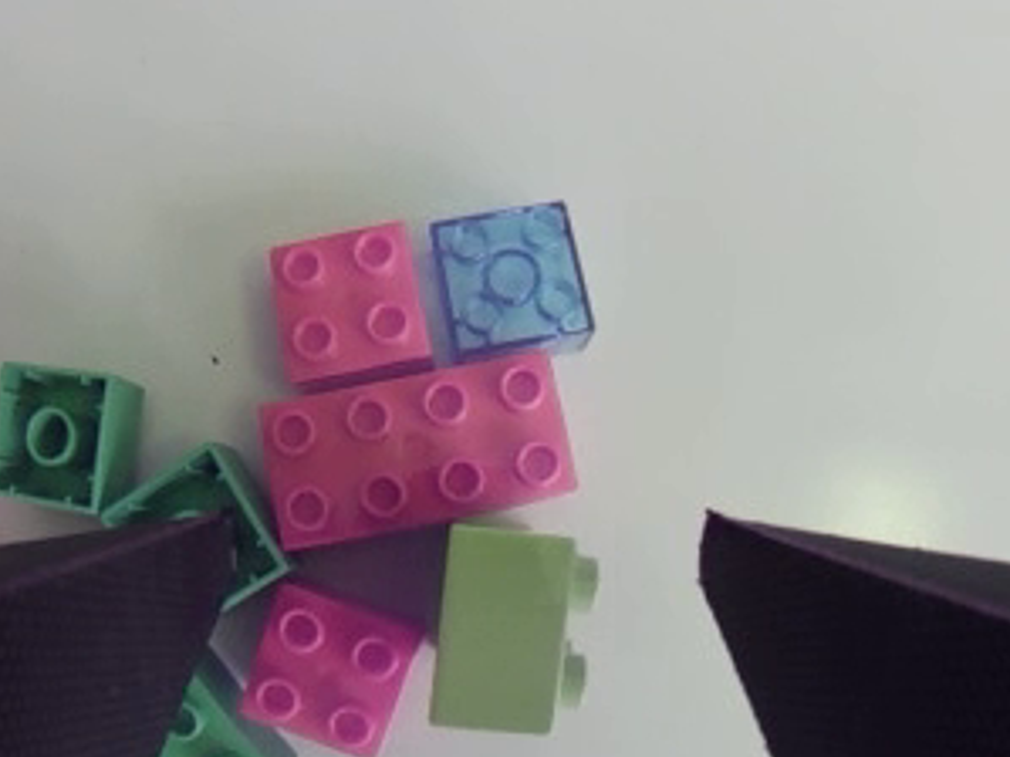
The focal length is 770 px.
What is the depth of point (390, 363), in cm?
16.0
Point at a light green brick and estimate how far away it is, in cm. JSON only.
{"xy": [511, 674], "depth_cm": 10.5}
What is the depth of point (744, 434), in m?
0.177
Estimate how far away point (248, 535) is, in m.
0.151
